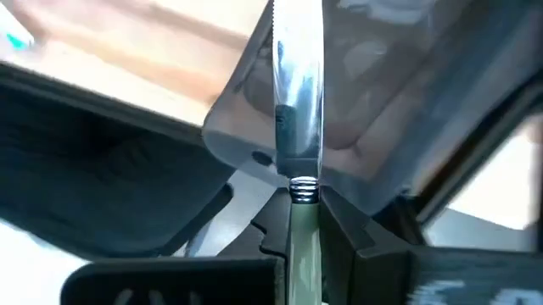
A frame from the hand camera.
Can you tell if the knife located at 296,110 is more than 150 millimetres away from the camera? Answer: No.
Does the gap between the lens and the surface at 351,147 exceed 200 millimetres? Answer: Yes.
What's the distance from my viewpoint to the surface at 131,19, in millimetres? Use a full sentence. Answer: From the viewpoint of this photo, the surface at 131,19 is 222 millimetres away.
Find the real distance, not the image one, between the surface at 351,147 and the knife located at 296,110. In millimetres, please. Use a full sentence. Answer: The distance separating the surface at 351,147 and the knife located at 296,110 is roughly 182 millimetres.
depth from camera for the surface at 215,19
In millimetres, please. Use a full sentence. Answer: From the viewpoint of this photo, the surface at 215,19 is 218 millimetres away.
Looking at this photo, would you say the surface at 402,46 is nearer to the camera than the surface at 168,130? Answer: Yes.
